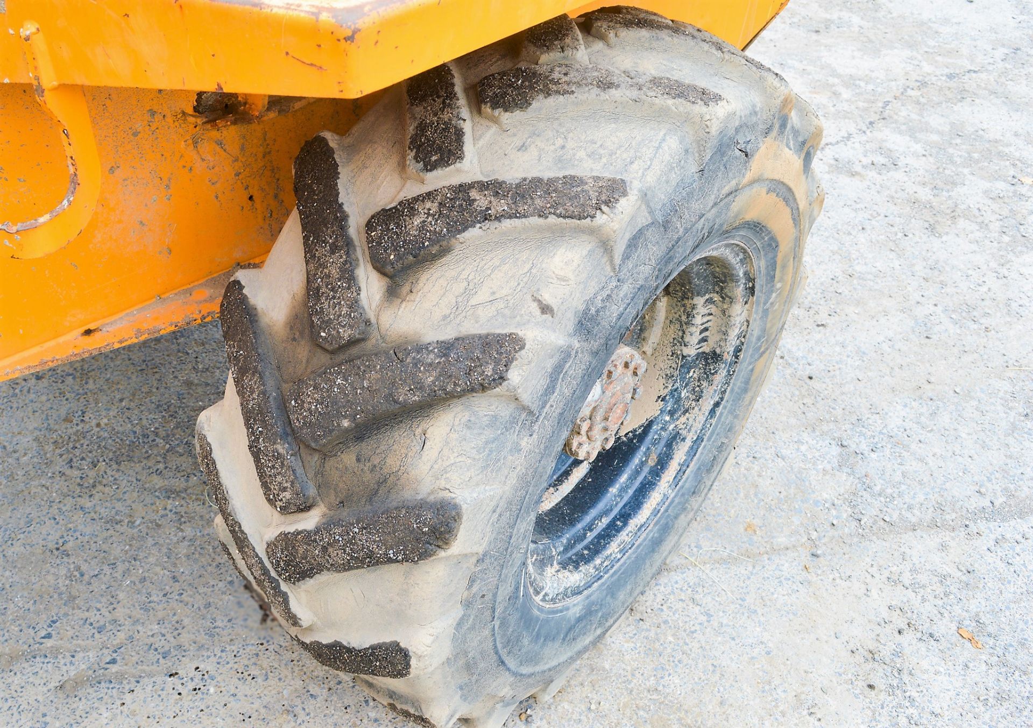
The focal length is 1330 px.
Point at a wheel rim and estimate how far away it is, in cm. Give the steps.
Pixel: (651, 426)
Endpoints: (545, 603), (747, 250)
Apparent size = sqrt((747 - 545)^2 + (603 - 250)^2) = 407 px
Real size ≈ 53.6 cm
Distance = focal length * real size / apparent size = 1330 * 53.6 / 407 = 175.2 cm
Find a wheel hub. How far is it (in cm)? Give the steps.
Pixel: (607, 405)
Endpoints: (578, 459), (635, 351)
Apparent size = sqrt((635 - 578)^2 + (459 - 351)^2) = 122 px
Real size ≈ 14.8 cm
Distance = focal length * real size / apparent size = 1330 * 14.8 / 122 = 161.3 cm
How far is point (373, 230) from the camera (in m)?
1.282
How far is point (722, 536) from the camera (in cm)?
193.9
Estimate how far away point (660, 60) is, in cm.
138.6
